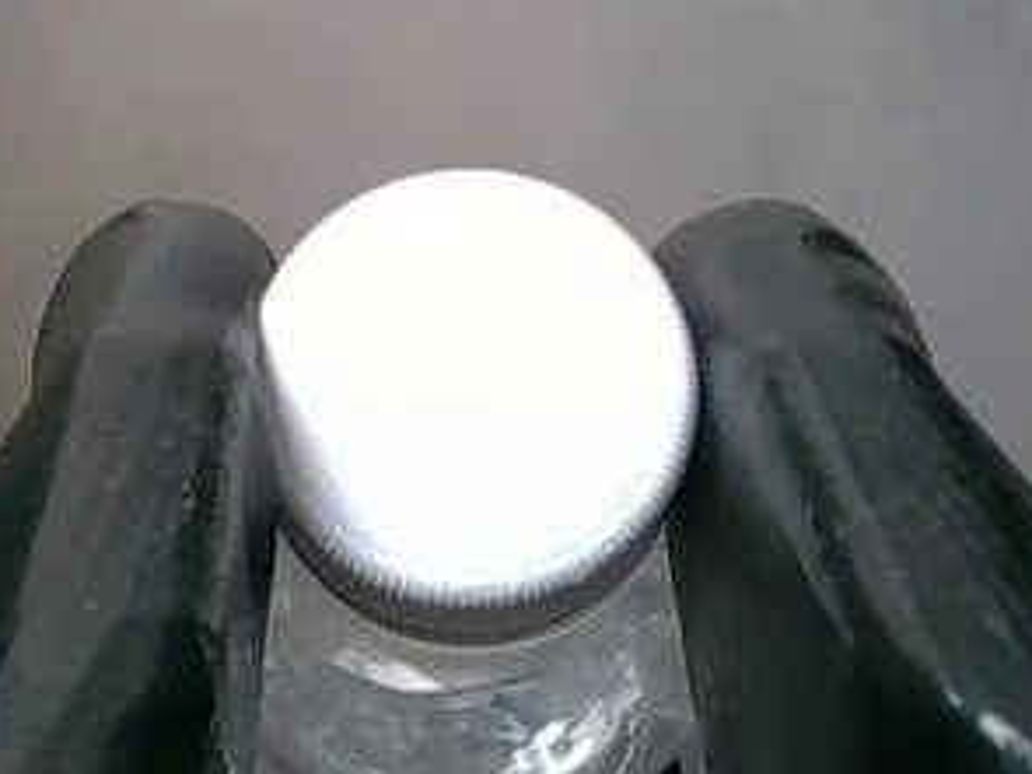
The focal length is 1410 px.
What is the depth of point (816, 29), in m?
0.625
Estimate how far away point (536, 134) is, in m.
0.641
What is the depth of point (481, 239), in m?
0.090
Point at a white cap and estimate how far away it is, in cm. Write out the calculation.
Pixel: (477, 348)
Edge pixels: (457, 174), (508, 637)
Size in pixels = √((508 - 457)² + (637 - 174)²) = 466 px
Real size ≈ 2.9 cm
Depth = focal length × real size / size in pixels = 1410 × 2.9 / 466 = 8.8 cm
